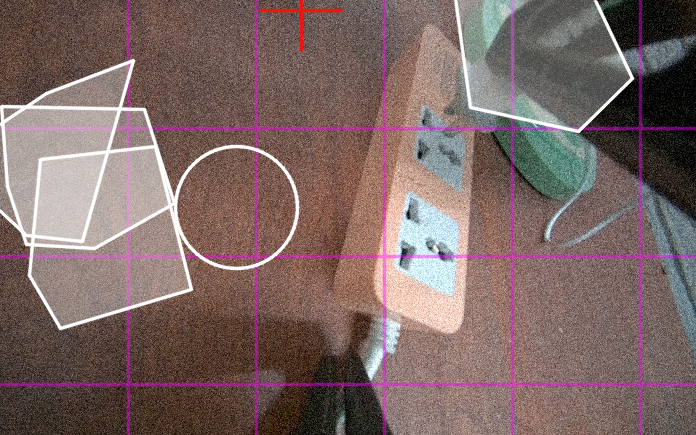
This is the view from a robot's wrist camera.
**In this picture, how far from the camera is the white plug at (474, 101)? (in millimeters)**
99 mm.

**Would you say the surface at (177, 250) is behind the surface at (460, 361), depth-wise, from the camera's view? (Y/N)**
N.

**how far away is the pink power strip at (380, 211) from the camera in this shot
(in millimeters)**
96 mm.

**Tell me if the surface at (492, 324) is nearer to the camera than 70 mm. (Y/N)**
N.

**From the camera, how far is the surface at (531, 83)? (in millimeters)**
75 mm.

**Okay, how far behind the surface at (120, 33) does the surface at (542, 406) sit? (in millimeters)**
80 mm.

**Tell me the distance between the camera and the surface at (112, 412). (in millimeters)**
66 mm.

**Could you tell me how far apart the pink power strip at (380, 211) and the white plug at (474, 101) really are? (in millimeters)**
57 mm.

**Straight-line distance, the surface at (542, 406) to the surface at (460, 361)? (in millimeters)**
89 mm.

